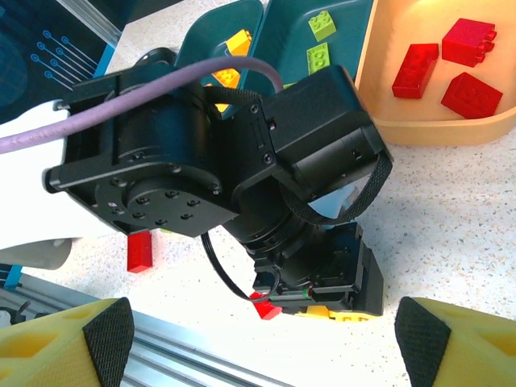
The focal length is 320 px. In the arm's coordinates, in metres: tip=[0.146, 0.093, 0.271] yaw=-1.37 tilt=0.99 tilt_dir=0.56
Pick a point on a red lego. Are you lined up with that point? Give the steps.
Red lego: at (420, 60)
Where the gripper would land if it went straight down: (394, 334)
Offset right in the image ~ 0.086 m
Offset up in the image ~ 0.292 m
Image right, in the arm's axes = (cos(yaw), sin(yaw)) = (cos(-1.37), sin(-1.37)) = (0.199, -0.980)
Image up, in the arm's axes = (-sin(yaw), cos(yaw)) = (0.980, 0.199)
Move = offset right * image right + offset up * image up = 0.086 * (0.199, -0.980) + 0.292 * (0.980, 0.199) = (0.303, -0.026) m
Target = tip + move = (0.146, 0.093) + (0.303, -0.026) = (0.449, 0.067) m
Distance to move = sqrt(0.303**2 + (-0.026)**2) = 0.304 m
Lined up (within 0.02 m)? 0.304 >= 0.02, so no
